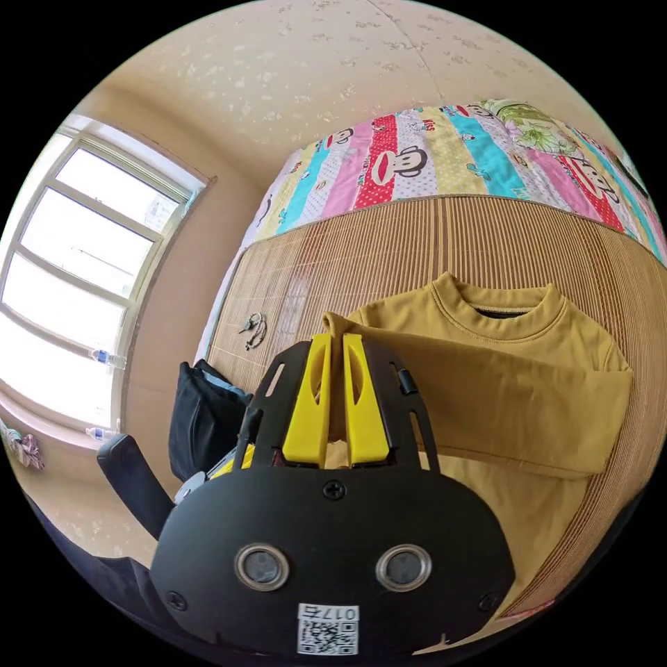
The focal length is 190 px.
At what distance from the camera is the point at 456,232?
0.284 m

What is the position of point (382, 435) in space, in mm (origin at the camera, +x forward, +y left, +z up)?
(65, -19, -34)

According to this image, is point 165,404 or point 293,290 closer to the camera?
point 293,290

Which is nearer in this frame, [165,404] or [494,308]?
[494,308]

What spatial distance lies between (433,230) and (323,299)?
27.0 cm

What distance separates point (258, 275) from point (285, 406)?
624mm

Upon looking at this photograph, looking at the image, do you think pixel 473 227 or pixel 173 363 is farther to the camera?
pixel 173 363

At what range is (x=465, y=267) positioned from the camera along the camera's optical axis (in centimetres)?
26.6

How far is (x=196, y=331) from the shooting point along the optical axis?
3.365ft

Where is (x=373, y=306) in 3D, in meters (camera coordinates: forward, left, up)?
(0.320, -0.071, 0.059)

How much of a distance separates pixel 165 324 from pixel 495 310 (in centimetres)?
137.8

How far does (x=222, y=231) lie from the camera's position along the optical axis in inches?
42.04

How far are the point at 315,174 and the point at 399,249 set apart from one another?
63.3 cm

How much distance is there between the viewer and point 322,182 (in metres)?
0.591

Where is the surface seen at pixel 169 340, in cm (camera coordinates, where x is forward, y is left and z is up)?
(91.3, 94.3, 0.6)

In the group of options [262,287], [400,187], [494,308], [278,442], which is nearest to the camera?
[278,442]

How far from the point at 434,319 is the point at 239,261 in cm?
76.5

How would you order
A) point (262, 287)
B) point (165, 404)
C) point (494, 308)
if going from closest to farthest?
point (494, 308) < point (262, 287) < point (165, 404)

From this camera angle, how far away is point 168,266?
2.841 feet

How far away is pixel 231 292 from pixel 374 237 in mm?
567

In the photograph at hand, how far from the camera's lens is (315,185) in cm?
61.4

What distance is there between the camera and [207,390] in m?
0.435

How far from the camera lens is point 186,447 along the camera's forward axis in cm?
38.3
